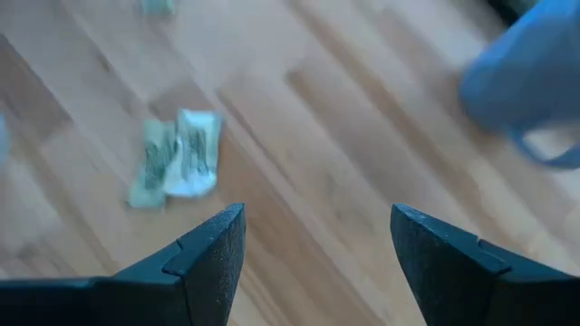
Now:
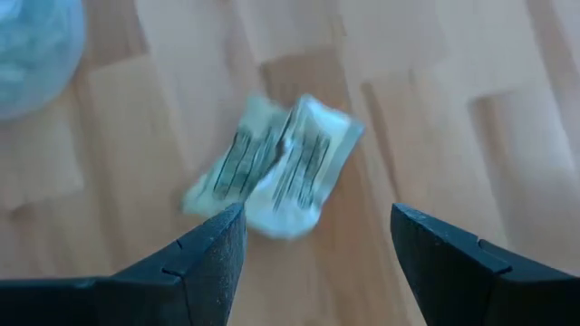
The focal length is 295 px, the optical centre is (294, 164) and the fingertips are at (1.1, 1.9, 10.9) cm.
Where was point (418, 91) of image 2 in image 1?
[249, 82]
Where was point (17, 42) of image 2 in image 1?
out of view
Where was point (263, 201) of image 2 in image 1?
[176, 180]
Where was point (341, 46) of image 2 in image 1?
[192, 72]
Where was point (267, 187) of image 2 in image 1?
[176, 171]
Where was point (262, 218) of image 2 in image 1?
[178, 189]
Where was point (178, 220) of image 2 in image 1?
[131, 215]
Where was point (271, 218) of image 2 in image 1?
[184, 187]
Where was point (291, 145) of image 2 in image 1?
[182, 142]
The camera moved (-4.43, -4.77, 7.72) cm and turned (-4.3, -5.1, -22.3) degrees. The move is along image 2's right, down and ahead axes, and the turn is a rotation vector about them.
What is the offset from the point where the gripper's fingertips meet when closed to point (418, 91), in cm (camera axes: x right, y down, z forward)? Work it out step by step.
Match in image 1: (249, 82)
Lens distortion: small
Corrected for the turn = (249, 82) rotated by (4.3, 5.1, 22.3) degrees = (314, 52)
Shift in x = 314 - 418 = -104 px
Pixels from centre = 314 - 294 = 20 px
Depth = (focal length * move right - pixels from centre * move ahead) / shift = (295 * (-4.43) - 20 * 7.72) / (-104) = (-1306.85 - 154.4) / (-104) = -1461.25 / (-104) = 14.1 cm
Right of the camera = (x - centre x) * depth / focal length = (418 - 294) * 14.1 / 295 = 5.9 cm
Down from the camera = (y - centre y) * depth / focal length = (91 - 164) * 14.1 / 295 = -3.5 cm
Offset = (right, down, depth) - fingertips = (5.9, -3.5, 14.1) - (1.1, 1.9, 10.9) = (4.8, -5.4, 3.2) cm
Would closing now pinch that exact spot? no
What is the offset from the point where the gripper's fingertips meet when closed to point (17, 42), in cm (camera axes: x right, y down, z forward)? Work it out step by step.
Match in image 1: out of view, so can't triangulate
Depth ≈ 12.2 cm
Right of the camera ≈ -11.6 cm
Down from the camera ≈ -5.1 cm
Offset = (right, down, depth) - fingertips = (-11.6, -5.1, 12.2) - (1.1, 1.9, 10.9) = (-12.7, -7.0, 1.3) cm
Would closing now pinch that exact spot? no
